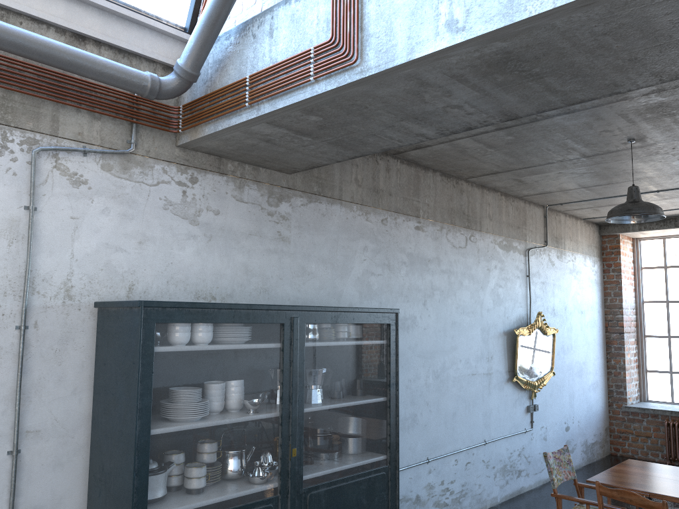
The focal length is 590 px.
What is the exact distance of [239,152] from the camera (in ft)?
14.3

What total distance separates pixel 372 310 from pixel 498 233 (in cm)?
344

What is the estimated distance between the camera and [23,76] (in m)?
3.47

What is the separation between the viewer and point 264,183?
480cm

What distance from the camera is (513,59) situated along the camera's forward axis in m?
2.77

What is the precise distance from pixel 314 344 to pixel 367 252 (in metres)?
1.59

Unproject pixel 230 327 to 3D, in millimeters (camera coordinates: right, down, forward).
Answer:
(-699, 465, 3769)

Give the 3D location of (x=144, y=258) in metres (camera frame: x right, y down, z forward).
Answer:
(-1.32, 0.03, 3.98)

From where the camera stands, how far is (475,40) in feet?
8.49

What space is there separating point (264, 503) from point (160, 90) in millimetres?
2780

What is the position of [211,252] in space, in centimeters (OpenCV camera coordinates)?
(-95, -1, 438)

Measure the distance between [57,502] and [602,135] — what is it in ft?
17.0

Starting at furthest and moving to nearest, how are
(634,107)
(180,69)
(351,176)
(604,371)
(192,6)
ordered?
(604,371) > (351,176) > (634,107) > (192,6) > (180,69)

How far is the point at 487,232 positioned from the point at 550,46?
4865mm

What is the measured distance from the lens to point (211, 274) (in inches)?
172

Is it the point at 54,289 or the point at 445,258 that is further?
the point at 445,258

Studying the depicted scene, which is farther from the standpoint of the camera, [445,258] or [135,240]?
[445,258]

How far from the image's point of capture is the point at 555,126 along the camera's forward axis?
515cm

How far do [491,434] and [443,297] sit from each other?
190 centimetres

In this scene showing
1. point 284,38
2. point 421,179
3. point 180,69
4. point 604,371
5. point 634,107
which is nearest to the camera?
point 284,38

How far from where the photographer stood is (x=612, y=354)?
393 inches

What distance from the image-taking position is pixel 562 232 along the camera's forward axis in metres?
9.07

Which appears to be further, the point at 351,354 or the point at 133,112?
the point at 351,354
